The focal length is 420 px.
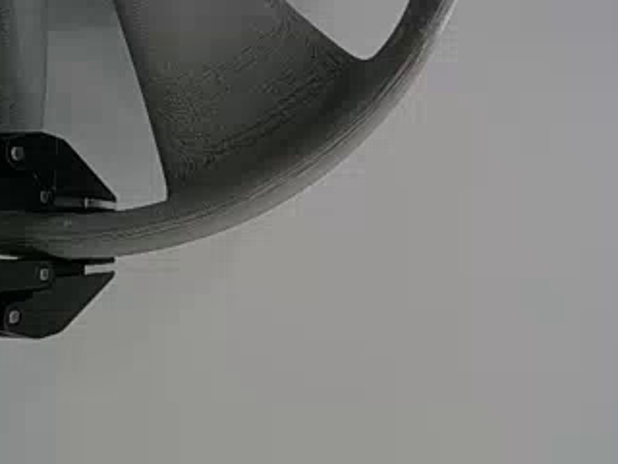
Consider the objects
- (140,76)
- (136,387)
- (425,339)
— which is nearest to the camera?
(140,76)

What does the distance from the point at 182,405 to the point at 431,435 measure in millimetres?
157

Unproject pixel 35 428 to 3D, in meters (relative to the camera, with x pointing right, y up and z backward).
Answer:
(-0.163, -0.117, -0.234)

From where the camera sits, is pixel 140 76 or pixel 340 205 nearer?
pixel 140 76

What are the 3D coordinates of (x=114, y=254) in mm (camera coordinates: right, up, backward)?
(-61, -7, -126)

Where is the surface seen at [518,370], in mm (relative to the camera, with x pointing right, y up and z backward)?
(134, -88, -273)

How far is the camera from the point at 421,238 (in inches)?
10.30

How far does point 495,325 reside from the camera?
270 mm

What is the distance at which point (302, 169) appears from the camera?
13.0cm

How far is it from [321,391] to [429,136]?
0.17 meters

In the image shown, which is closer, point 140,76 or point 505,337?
point 140,76

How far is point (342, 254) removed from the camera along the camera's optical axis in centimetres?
25.5

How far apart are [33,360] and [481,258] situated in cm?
27.8

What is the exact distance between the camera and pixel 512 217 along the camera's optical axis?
10.59 inches

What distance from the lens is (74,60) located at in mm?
230

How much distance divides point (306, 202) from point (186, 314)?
9.8 cm

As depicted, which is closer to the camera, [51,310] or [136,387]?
[51,310]

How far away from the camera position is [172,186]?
5.71 inches

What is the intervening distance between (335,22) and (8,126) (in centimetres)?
18.5

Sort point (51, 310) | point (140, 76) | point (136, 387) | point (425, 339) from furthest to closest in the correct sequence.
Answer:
point (425, 339), point (136, 387), point (140, 76), point (51, 310)

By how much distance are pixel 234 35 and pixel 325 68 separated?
36mm

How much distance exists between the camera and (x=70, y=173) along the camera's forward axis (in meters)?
0.12

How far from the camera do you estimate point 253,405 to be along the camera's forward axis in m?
0.25
